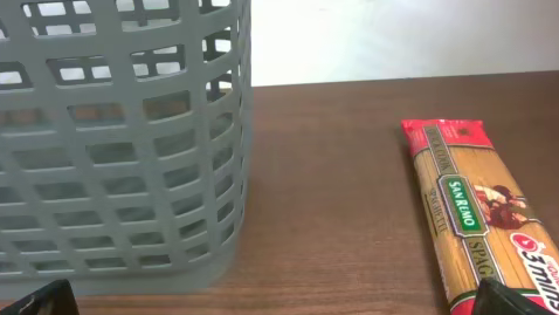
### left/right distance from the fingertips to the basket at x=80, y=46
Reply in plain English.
3.3in to the left.

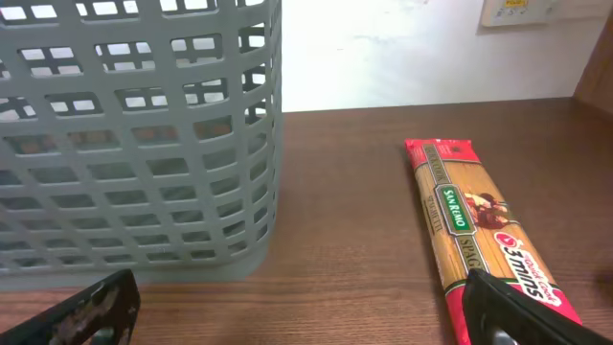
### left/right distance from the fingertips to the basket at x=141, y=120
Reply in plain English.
3.6in to the left.

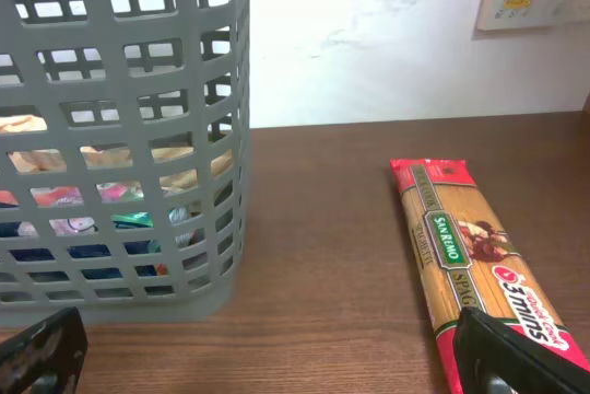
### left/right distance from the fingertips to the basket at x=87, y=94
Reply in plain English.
3.3in to the left.

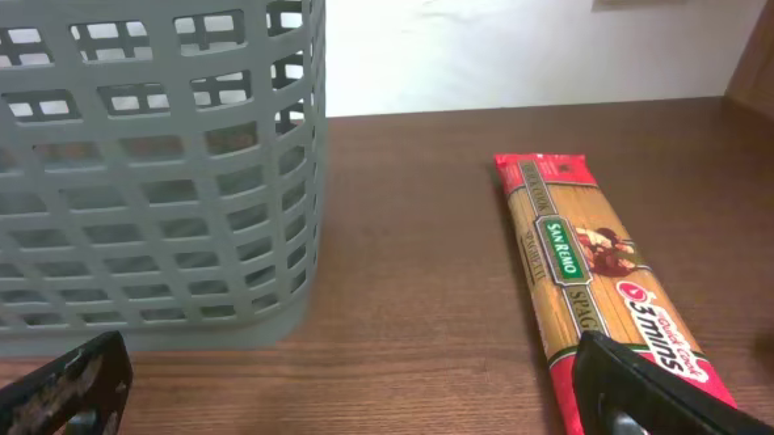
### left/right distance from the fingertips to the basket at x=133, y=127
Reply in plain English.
3.6in to the left.

